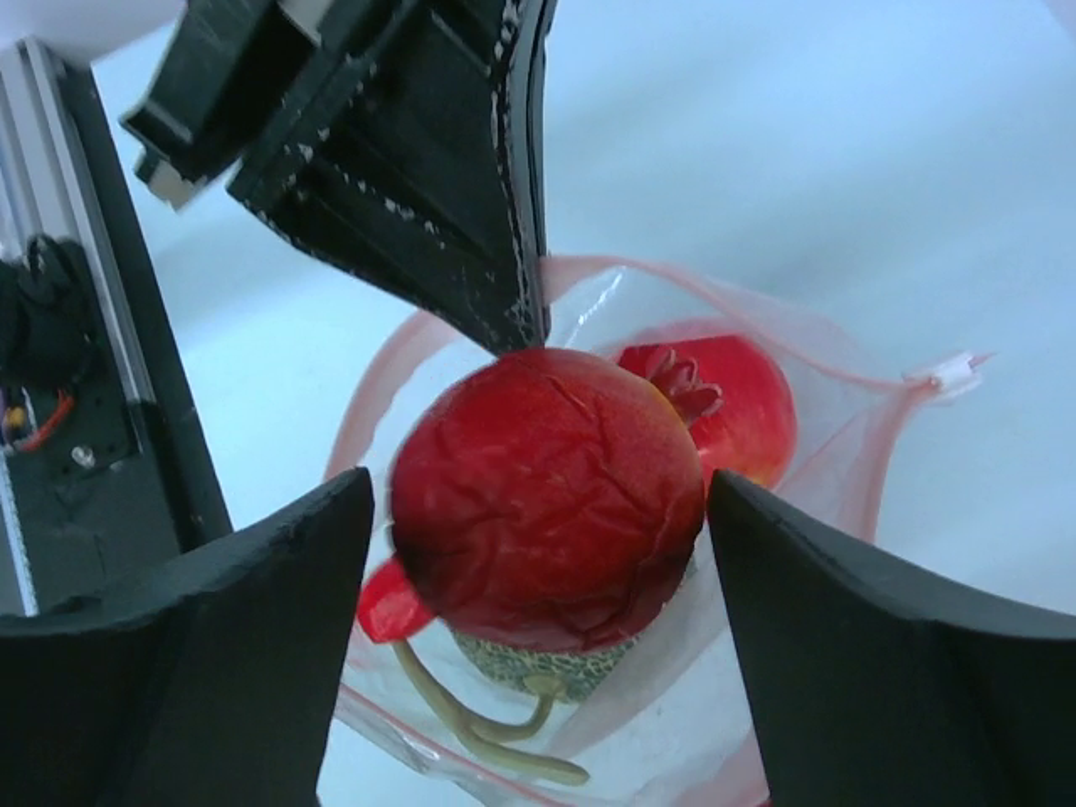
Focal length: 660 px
- I'd like to know the width of the red fruit seen at 547,479. Reply in plain English.
- To grasp the red fruit seen at 547,479, the gripper must open about 0.063 m.
